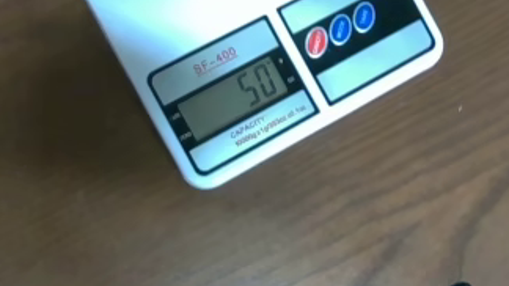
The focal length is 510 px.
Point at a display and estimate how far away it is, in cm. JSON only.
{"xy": [253, 85], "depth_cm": 24.9}
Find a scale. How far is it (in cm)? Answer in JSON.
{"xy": [261, 11], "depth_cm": 25.2}
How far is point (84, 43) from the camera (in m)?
0.27
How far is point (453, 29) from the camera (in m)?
0.28
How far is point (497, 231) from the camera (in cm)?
26.3
